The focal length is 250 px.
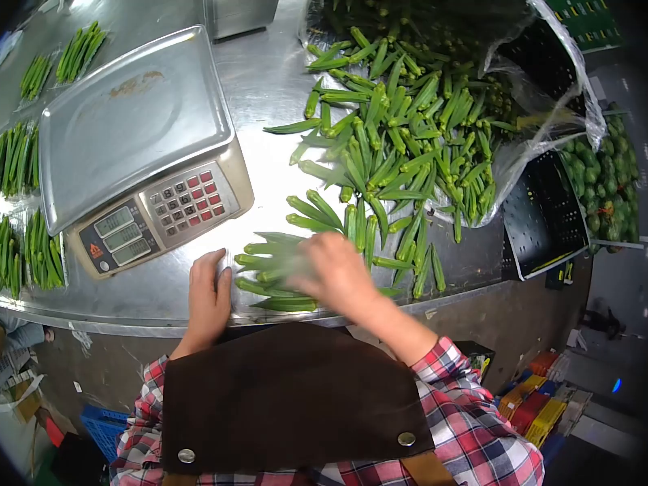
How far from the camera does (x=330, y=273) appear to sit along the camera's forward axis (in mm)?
319

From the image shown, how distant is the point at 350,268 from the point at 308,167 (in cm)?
19.7

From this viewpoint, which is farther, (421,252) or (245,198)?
(421,252)

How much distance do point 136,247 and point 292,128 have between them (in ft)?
1.08

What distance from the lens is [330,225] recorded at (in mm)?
440

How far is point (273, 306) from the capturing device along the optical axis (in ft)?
1.34

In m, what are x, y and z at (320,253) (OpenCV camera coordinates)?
(-0.004, 0.013, 0.325)

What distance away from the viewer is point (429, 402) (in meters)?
0.18

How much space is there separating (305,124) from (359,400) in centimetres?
41.7

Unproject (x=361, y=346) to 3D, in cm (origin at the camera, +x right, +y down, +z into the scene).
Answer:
(4.4, 12.4, 27.8)

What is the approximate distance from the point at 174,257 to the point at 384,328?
349 millimetres

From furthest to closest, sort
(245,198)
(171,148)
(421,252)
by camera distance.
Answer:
1. (421,252)
2. (245,198)
3. (171,148)

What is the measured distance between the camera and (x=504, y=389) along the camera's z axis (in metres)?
1.83

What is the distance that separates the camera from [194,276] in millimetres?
317

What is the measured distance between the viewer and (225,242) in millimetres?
458

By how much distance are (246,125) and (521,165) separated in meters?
0.63

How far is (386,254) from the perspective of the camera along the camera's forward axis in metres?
0.50

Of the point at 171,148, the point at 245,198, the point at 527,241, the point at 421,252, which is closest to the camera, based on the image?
the point at 171,148

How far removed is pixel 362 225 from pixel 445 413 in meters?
0.35

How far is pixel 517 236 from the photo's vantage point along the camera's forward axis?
0.84m

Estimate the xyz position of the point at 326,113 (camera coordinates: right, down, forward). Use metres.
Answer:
(0.004, -0.242, 0.421)

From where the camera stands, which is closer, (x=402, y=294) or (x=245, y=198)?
(x=245, y=198)

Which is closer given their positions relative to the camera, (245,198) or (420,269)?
(245,198)
